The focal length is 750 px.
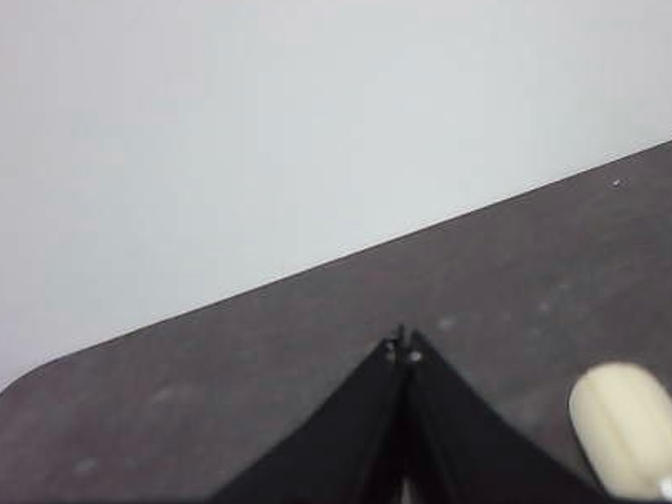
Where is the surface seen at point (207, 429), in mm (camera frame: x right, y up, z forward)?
(-97, -136, 600)

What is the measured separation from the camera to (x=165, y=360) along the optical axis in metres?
0.726

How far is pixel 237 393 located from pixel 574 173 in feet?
1.355

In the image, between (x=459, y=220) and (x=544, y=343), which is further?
(x=459, y=220)

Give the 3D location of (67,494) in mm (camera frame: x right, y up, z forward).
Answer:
(-195, -177, 588)

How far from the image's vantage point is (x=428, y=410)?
0.101m

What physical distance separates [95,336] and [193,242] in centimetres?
14.4

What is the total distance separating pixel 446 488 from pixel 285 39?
64.6 cm

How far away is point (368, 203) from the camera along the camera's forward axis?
0.766 m

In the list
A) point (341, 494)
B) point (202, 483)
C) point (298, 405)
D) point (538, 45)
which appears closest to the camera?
point (341, 494)

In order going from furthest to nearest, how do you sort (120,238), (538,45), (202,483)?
(120,238)
(538,45)
(202,483)

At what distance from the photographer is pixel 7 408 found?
749 mm

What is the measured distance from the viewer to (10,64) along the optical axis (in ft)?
2.243

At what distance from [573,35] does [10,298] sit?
1.989 ft

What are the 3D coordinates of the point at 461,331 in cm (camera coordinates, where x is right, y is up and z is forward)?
(10.0, -6.4, 59.8)

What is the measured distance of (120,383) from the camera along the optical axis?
2.346 ft

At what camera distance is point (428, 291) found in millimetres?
672

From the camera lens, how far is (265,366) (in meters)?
0.652

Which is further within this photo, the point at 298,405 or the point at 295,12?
the point at 295,12

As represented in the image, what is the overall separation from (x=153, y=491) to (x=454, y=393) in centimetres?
49.5

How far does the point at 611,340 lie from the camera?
524 mm

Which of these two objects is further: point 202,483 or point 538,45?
point 538,45

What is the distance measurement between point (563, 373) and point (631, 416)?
12.2 centimetres
